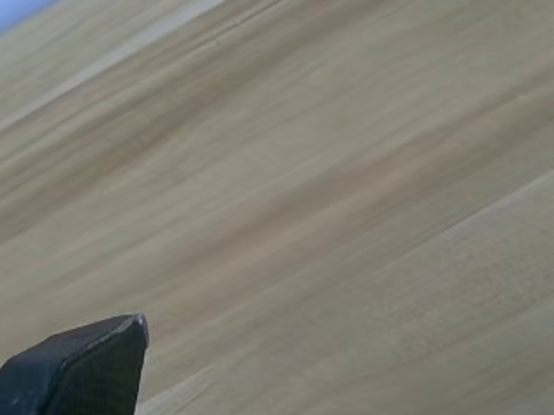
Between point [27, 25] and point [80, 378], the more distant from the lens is point [27, 25].
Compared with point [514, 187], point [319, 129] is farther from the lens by thirty-nine millimetres.
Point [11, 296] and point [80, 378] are two hundred twenty-five millimetres apart.
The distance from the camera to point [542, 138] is two hundred thirty-four millimetres.
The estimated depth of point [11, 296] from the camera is two hundred eighty-four millimetres.
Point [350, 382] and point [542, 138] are one hundred six millimetres apart.
